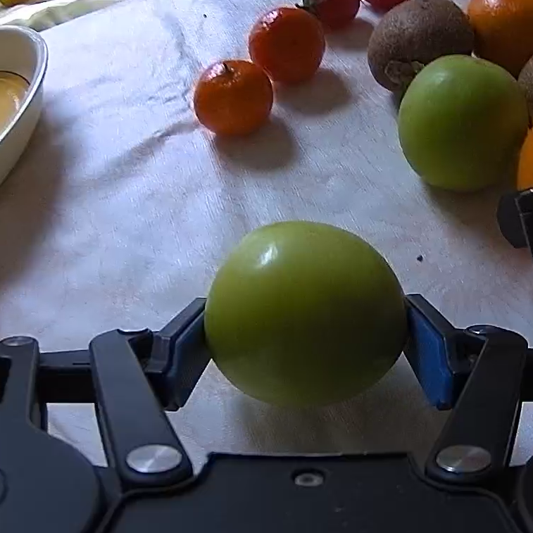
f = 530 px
estimated width of the green apple at (307, 315) (cm): 4.9
the green apple at (307, 315) distance to camera (cm): 11.6
